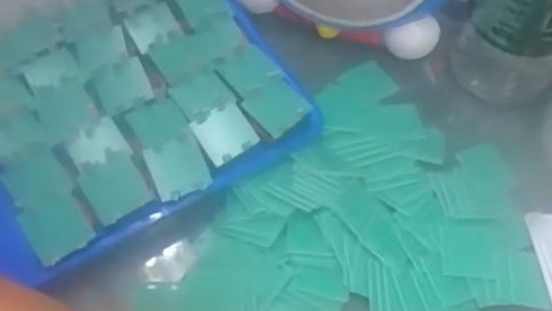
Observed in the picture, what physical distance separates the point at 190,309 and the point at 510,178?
12.03 inches

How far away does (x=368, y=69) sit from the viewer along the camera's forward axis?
651mm

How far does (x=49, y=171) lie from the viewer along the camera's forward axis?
0.54 metres

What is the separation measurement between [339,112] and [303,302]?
182mm

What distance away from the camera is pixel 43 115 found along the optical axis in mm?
566

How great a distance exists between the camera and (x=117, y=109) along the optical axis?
565 mm

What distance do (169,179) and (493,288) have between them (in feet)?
0.93

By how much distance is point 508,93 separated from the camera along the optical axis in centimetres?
64.6

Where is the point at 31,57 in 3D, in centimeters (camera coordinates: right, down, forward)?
(-22.1, -8.9, 59.8)

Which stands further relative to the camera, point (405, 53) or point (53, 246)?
point (405, 53)

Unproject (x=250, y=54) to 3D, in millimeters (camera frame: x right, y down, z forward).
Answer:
(-23, -92, 592)

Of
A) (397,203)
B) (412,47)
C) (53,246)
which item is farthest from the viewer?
(412,47)

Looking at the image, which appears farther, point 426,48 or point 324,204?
point 426,48

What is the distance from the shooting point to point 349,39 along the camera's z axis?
653 mm

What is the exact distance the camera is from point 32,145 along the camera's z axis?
55.2 cm

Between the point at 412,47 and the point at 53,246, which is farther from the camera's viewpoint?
the point at 412,47

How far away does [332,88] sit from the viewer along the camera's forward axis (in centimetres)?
63.0

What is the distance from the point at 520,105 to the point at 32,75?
46.0 centimetres

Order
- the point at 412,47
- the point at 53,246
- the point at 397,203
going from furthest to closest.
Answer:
1. the point at 412,47
2. the point at 397,203
3. the point at 53,246

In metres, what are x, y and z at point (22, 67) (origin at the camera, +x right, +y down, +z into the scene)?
(-0.224, -0.078, 0.587)

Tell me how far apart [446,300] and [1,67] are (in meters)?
0.43

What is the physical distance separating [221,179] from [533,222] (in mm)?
276

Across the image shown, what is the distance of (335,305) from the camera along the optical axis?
531mm
